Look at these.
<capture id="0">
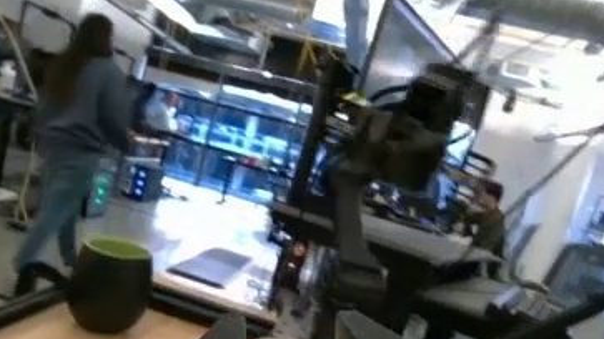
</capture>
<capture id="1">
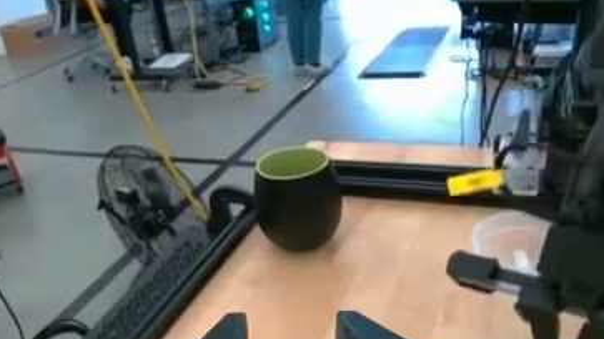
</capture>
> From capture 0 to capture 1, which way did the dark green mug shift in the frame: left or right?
right
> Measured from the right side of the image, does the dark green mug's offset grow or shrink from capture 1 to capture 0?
grow
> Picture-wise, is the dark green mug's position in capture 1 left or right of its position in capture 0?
right
